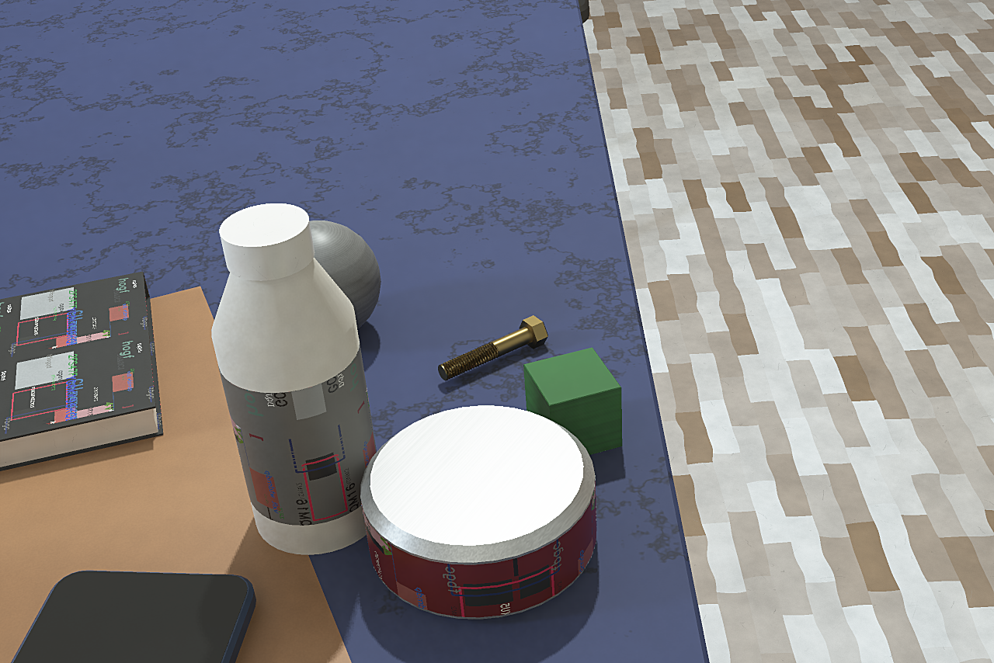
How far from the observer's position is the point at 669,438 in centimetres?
175.2

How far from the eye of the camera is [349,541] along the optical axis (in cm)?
46.4

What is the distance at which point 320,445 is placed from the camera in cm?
43.5

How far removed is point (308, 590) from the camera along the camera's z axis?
44.7cm

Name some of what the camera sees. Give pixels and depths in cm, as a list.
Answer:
- can (480, 512): 42.4 cm
- bolt (497, 348): 55.2 cm

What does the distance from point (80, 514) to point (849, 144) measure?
87.95 inches

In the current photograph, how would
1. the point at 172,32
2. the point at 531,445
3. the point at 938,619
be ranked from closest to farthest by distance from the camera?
the point at 531,445 < the point at 172,32 < the point at 938,619

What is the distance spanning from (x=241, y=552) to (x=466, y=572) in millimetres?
102

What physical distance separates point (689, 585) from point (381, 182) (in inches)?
14.14

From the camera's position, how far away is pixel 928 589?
1.481 meters

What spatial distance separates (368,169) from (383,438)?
259 millimetres

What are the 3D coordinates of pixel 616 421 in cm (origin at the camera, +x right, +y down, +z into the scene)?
(4.8, 3.6, 49.5)

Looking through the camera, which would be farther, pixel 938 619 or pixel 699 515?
pixel 699 515

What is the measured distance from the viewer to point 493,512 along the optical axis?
42.3cm

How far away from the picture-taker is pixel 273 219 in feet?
1.360

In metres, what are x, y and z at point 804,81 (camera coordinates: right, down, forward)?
(0.693, -0.565, 2.770)

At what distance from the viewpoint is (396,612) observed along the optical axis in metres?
0.435

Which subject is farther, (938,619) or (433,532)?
(938,619)
